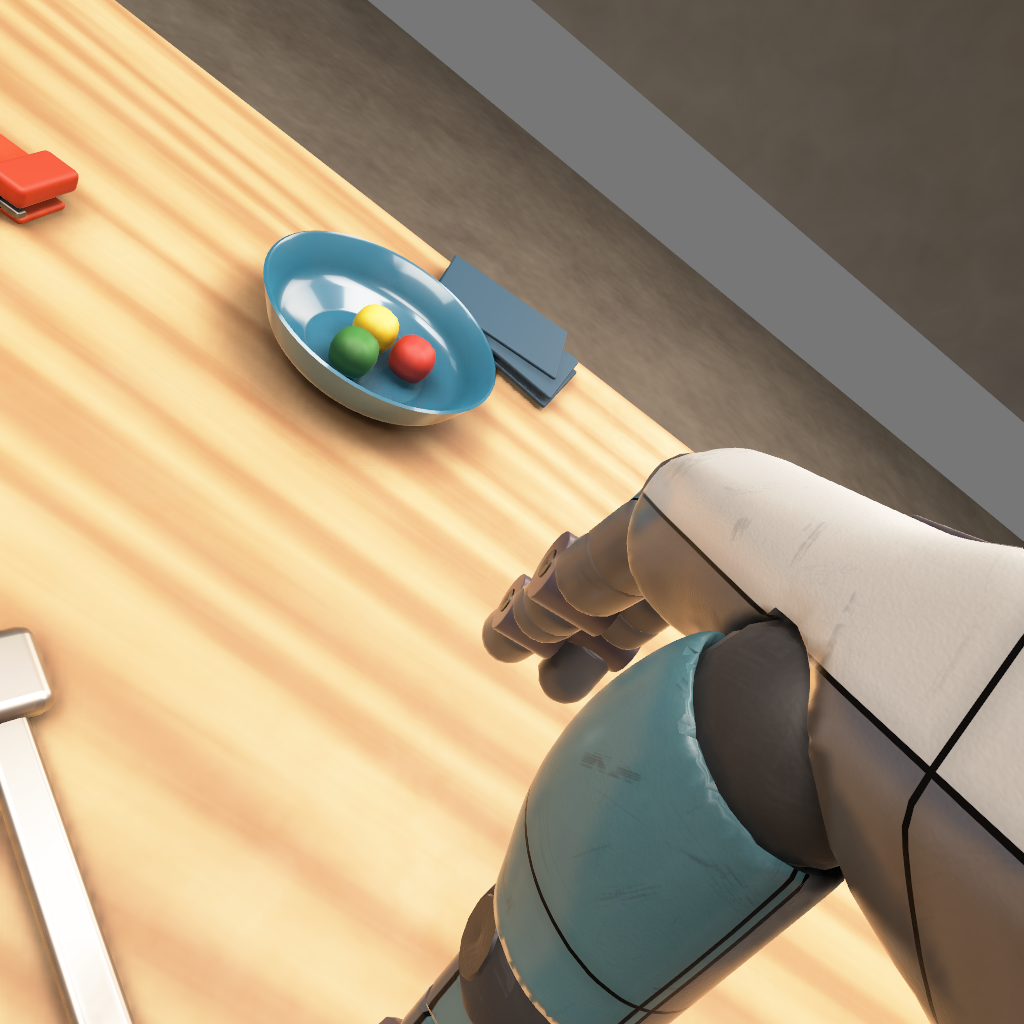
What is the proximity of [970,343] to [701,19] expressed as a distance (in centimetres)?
303.1

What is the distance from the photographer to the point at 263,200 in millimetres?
634

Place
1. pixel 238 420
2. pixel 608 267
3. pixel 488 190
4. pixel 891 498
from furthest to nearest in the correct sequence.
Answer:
pixel 891 498 > pixel 608 267 > pixel 488 190 > pixel 238 420

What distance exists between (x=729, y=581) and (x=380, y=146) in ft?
9.219

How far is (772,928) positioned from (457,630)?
38.1 cm

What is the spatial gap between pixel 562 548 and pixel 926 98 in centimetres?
611.6

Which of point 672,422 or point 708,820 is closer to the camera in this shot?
point 708,820

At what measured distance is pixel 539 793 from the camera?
0.109 metres

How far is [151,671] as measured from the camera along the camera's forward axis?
35.3 centimetres

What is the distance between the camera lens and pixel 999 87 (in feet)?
15.970

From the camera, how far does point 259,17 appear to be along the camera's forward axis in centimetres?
267.1

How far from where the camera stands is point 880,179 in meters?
5.328

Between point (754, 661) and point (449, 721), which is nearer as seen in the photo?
point (754, 661)

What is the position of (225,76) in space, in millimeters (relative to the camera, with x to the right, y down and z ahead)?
(-851, -1294, 2289)

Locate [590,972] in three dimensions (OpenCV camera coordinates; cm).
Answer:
(1.0, 6.1, 10.1)

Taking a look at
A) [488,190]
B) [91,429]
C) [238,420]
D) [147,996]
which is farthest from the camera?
[488,190]

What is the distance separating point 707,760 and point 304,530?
38.7 cm

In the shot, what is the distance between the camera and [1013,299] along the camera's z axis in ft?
18.128

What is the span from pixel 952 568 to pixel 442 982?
4.04 inches

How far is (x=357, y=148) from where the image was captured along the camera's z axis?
248.5cm

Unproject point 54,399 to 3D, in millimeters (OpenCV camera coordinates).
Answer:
(-244, -60, 411)

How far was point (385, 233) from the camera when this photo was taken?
2.336 feet

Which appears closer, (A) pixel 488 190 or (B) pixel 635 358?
(B) pixel 635 358
